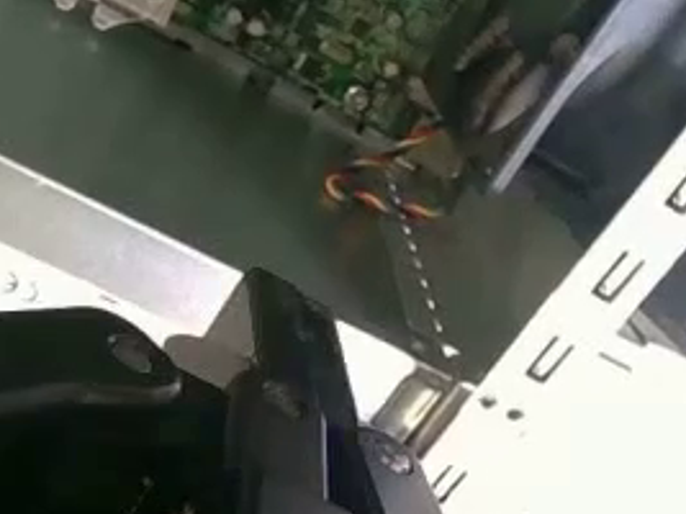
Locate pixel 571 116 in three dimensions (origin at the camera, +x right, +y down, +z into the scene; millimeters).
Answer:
(46, -28, 215)

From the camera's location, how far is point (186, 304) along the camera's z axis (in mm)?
222

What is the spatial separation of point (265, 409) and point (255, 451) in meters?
0.011

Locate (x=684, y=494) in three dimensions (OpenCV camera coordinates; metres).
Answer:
(0.151, 0.106, 0.459)

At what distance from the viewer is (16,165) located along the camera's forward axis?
205 millimetres

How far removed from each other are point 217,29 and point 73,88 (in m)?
0.090

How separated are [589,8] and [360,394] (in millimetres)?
95

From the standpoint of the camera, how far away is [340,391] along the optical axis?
131 mm

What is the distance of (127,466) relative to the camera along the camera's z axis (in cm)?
10.4

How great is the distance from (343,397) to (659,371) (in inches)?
6.66

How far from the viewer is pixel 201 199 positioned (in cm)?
24.3

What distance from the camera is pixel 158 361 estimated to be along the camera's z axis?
0.364ft

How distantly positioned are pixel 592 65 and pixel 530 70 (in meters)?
0.029

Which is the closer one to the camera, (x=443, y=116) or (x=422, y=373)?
(x=422, y=373)

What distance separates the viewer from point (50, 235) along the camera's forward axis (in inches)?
8.33

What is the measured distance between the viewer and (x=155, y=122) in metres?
0.271

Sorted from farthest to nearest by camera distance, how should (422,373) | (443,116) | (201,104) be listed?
(201,104) > (443,116) > (422,373)

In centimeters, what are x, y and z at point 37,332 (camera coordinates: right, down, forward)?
(-3.2, 0.8, 10.3)

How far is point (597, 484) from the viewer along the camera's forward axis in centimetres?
45.2

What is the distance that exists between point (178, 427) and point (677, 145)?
0.127 meters

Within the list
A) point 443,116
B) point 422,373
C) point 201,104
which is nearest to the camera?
point 422,373
